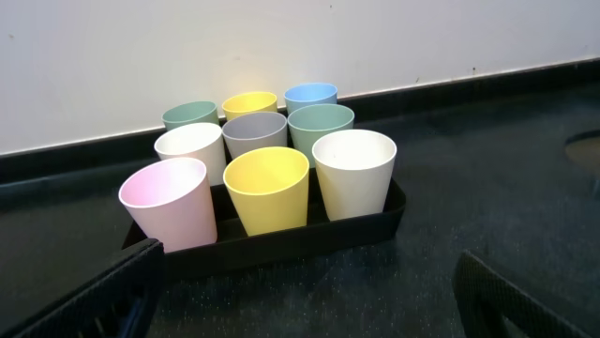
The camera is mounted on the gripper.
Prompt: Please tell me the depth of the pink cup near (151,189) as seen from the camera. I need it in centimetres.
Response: 30.7 centimetres

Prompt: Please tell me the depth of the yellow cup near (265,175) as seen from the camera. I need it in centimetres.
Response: 31.9 centimetres

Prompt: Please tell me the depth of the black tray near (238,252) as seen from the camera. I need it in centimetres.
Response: 27.7 centimetres

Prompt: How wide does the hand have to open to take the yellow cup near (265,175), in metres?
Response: 0.069 metres

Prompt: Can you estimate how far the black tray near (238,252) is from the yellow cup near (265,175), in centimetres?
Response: 8.4 centimetres

